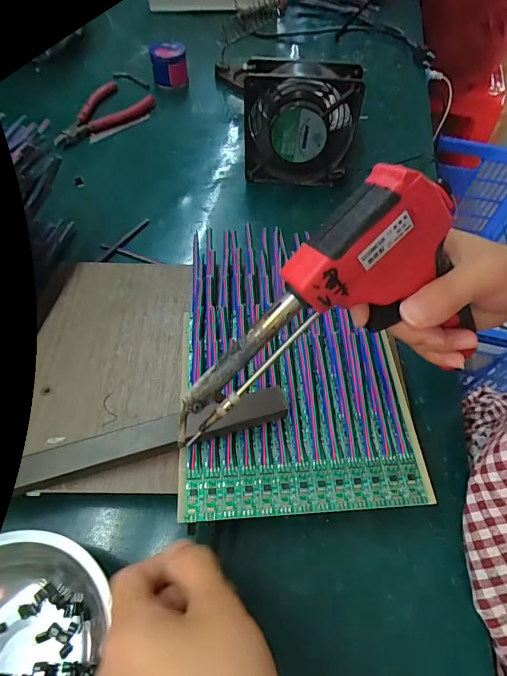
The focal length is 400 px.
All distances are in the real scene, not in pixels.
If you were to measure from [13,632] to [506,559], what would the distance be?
0.302 meters

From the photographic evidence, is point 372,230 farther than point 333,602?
No

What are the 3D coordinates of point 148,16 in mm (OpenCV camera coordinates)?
(-182, -557, 687)

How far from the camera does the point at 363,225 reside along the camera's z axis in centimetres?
19.1

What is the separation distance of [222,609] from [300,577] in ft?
0.315

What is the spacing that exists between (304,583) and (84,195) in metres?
0.452

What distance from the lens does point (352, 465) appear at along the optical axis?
0.268 m

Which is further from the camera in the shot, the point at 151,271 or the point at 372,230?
the point at 151,271

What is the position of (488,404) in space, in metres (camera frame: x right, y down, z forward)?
(0.257, 0.072, 0.434)

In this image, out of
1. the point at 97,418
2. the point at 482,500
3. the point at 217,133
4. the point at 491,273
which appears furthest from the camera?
the point at 217,133

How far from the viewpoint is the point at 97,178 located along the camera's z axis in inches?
18.27

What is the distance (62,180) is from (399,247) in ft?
1.377

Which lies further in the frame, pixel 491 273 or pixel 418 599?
pixel 418 599

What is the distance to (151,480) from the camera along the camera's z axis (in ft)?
0.872

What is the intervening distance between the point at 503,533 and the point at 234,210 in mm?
386

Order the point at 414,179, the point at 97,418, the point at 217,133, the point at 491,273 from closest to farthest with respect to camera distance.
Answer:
the point at 414,179, the point at 491,273, the point at 97,418, the point at 217,133

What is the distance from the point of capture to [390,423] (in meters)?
0.285

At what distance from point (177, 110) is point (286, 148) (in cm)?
21.6

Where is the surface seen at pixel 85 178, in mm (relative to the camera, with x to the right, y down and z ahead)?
(-197, -187, 465)

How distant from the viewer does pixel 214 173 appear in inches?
19.29

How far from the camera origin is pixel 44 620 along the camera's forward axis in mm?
245

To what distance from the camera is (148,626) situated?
17.3 centimetres

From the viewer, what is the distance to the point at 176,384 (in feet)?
0.987
